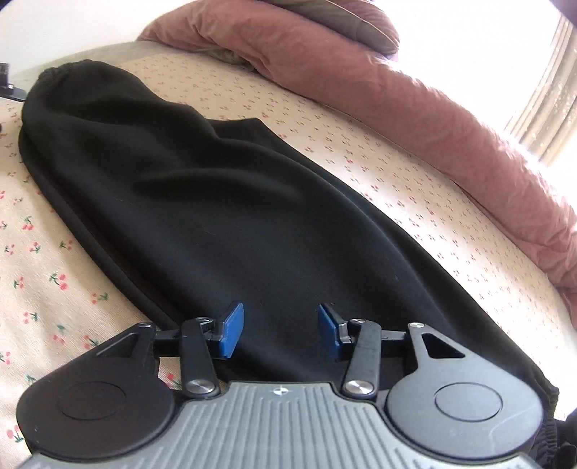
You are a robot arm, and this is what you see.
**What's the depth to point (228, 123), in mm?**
Approx. 280 millimetres.

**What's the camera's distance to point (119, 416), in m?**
Approx. 0.041 metres.

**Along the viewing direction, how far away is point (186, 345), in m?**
Approx. 0.076 metres.

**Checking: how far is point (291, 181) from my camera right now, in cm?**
Approx. 23.0 centimetres.

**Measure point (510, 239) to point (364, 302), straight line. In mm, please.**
Approx. 550 millimetres.

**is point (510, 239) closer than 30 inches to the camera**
Yep.

